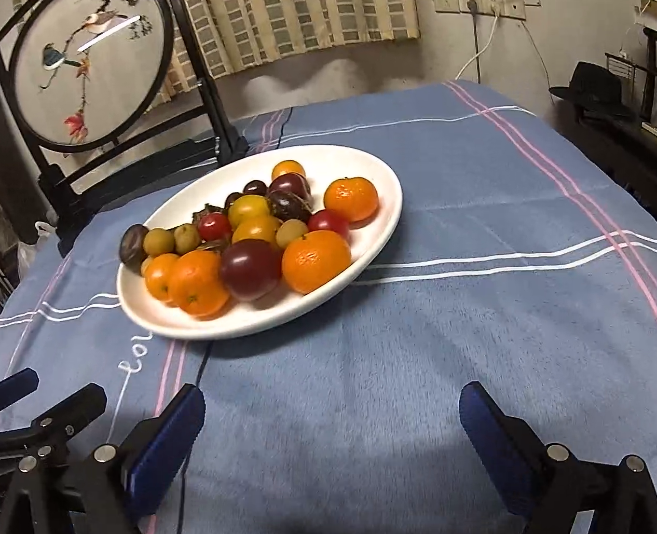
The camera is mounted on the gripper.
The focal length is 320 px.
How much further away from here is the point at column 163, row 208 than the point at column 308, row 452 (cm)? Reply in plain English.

Depth difference is 17.5 cm.

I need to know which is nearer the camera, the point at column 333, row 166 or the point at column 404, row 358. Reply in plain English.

That would be the point at column 404, row 358.

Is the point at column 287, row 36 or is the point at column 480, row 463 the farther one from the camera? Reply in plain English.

I'd go with the point at column 287, row 36.

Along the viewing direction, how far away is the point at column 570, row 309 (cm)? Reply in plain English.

Close to 16.0 cm.

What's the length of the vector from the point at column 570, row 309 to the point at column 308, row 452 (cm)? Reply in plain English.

roughly 17.9 cm

